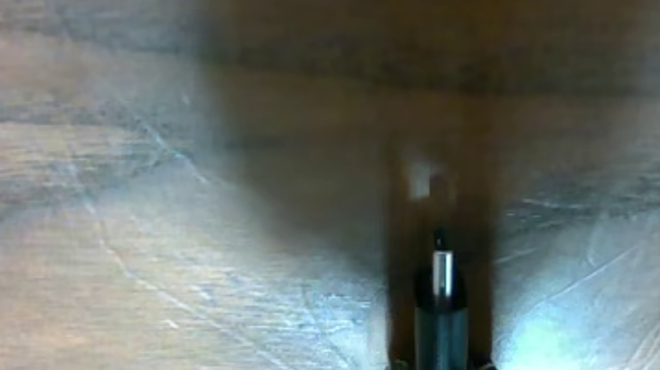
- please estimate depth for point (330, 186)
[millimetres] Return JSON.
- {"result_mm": 76}
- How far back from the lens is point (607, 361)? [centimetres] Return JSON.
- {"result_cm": 8.7}
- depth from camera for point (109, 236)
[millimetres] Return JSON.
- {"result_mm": 87}
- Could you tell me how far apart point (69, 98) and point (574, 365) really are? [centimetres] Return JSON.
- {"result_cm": 7.9}
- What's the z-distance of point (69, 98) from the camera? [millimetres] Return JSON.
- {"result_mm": 74}
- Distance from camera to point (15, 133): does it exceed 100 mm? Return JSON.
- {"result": false}
